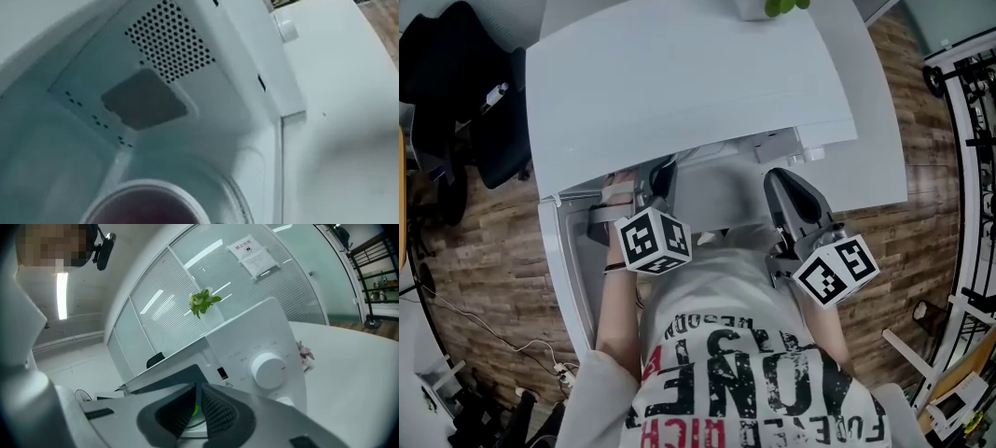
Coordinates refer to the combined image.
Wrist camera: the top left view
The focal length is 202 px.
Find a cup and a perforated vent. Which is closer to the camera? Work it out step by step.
Cup: at (135, 222), depth ≈ 11.9 cm
Perforated vent: at (170, 35), depth ≈ 16.1 cm
Compare the depths: 11.9 < 16.1
Answer: cup
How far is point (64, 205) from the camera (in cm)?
25.4
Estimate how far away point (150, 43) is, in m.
0.172
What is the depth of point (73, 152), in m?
0.284
